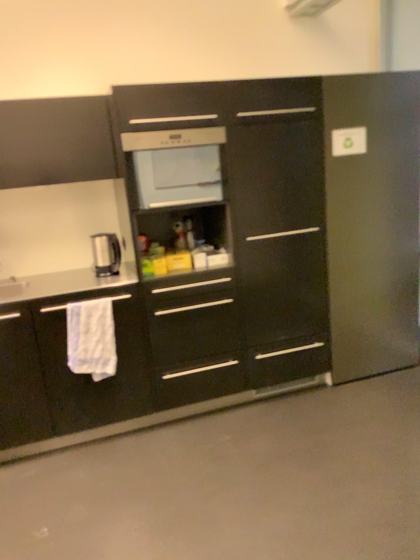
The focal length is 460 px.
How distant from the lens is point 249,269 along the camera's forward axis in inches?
103

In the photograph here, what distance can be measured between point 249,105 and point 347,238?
98cm

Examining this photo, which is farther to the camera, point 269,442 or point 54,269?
point 54,269

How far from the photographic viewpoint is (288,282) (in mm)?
2707

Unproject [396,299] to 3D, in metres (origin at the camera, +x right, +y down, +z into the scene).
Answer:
(1.20, 0.17, 2.95)

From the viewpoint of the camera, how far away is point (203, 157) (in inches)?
95.8

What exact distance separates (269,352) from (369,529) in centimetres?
113

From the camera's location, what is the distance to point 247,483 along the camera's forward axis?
2.14 meters

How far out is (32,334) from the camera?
2.36 meters

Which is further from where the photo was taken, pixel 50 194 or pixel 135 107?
pixel 50 194

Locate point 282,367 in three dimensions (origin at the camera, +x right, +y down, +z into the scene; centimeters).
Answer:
(45, 57, 282)

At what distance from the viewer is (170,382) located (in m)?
2.63

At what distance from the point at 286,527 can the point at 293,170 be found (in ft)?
5.77

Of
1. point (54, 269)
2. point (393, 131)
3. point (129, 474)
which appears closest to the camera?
point (129, 474)

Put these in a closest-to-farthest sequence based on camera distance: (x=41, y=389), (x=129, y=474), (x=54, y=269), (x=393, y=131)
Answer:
(x=129, y=474) → (x=41, y=389) → (x=393, y=131) → (x=54, y=269)

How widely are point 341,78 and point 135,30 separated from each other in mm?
1244

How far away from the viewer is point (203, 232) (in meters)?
2.86

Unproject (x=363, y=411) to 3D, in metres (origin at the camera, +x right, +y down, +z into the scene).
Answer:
(0.88, 0.78, 2.63)

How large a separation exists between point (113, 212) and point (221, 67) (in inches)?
45.1

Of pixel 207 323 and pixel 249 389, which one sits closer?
pixel 207 323

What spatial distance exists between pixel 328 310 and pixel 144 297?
3.73ft

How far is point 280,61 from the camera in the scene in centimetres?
304

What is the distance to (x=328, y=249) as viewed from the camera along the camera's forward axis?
2738 millimetres
